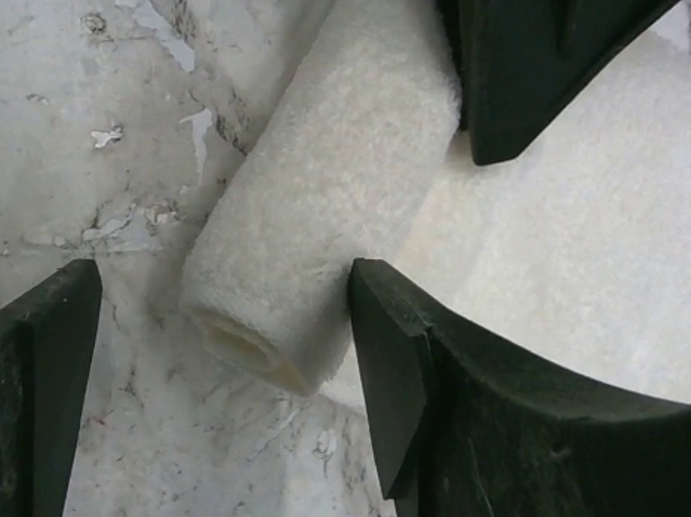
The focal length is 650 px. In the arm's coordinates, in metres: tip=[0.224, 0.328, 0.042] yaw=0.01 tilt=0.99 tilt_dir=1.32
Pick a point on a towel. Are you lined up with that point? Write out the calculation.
Towel: at (318, 209)
Where the gripper would land, going straight down: (219, 270)
Offset right in the picture: about 0.023 m
Offset up in the picture: about 0.015 m
Picture right, in the arm's axes = (cos(yaw), sin(yaw)) = (cos(0.01), sin(0.01)) = (1.000, 0.010)
Picture up, in the arm's axes = (-sin(yaw), cos(yaw)) = (-0.010, 1.000)
Move = offset right * picture right + offset up * picture up = 0.023 * (1.000, 0.010) + 0.015 * (-0.010, 1.000) = (0.023, 0.015) m
New position = tip + move = (0.224, 0.328) + (0.023, 0.015) = (0.247, 0.343) m
Distance to move = sqrt(0.023^2 + 0.015^2) = 0.027 m
Lined up (within 0.02 m)? 0.027 >= 0.02, so no
